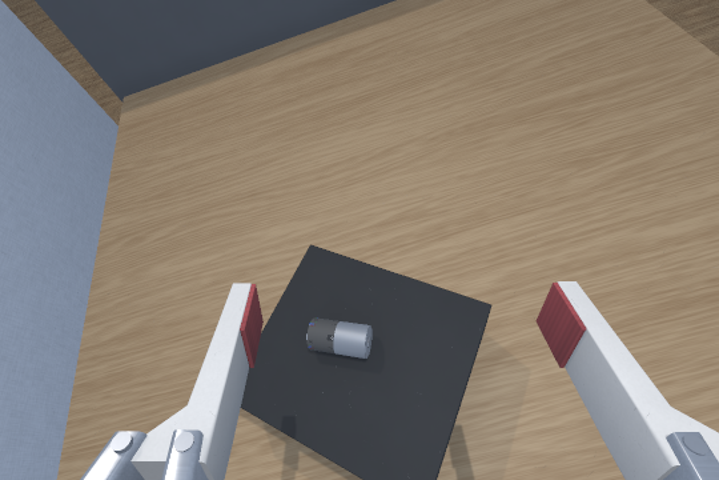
Align with the battery at (340,338): left or right?
For alignment with the battery at (340,338), the direction of travel is left.
Is the tool tip left of the spot at pixel (522,458)? (Y/N)
Y
In image terms, is the spot at pixel (587,446) left of the end effector? (Y/N)
N
Forward gap along the approach axis between gripper tips and the box at (378,392)?
The remaining forward travel before the fingers are even with the box at (378,392) is 11.2 cm.
